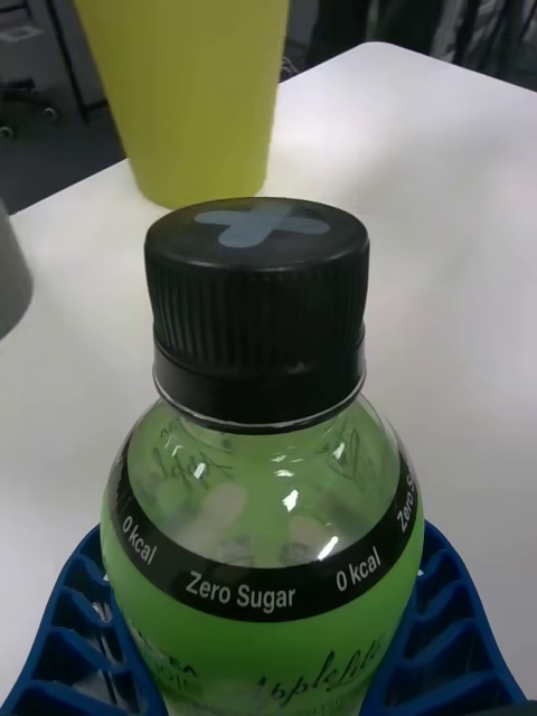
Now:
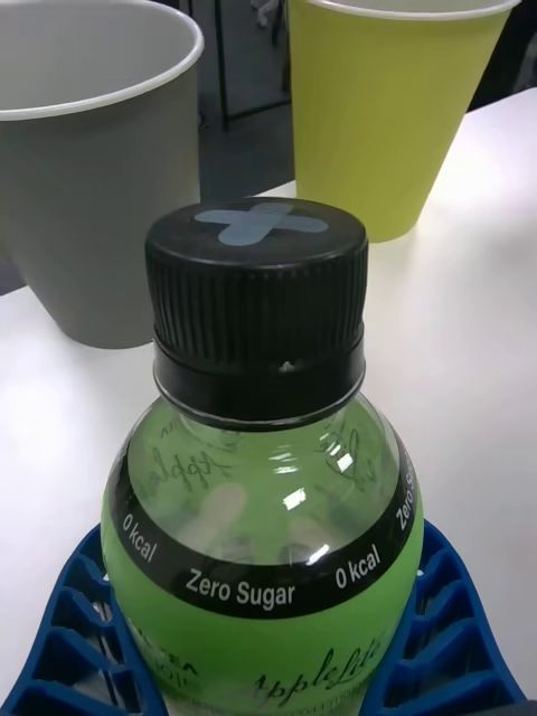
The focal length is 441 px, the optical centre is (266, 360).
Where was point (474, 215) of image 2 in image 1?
[323, 168]
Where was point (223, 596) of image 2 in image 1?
moved
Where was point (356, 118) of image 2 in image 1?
[162, 69]
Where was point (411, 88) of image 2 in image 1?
[211, 29]
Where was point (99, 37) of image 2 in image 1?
out of view
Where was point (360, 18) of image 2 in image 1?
out of view
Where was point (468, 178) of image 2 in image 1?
[313, 132]
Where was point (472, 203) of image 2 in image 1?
[320, 156]
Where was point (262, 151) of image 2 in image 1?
hidden
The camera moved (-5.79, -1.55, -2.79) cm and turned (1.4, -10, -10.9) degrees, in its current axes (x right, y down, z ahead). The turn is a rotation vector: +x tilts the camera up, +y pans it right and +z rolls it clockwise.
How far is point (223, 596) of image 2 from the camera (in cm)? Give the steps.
In image 1: it moved, so can't triangulate
Depth ≈ 10.6 cm
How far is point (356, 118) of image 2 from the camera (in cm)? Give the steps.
In image 1: (162, 69)
Lens distortion: small
With the camera's turn undone = (162, 69) rotated by (-1.4, 10, 10.9) degrees = (295, 82)
Parallax in x = 295 - 356 = -61 px
Pixels from centre = 295 - 266 = 29 px
Depth = (focal length * move right - pixels from centre * move ahead) / parallax = (441 * (-5.79) - 29 * (-2.79)) / (-61) = (-2553.39 - (-80.91)) / (-61) = -2472.48 / (-61) = 40.5 cm
